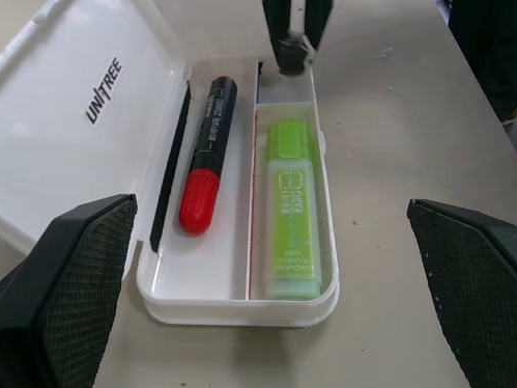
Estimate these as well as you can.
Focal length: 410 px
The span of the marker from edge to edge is 1.7 cm.
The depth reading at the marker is 21.9 cm.
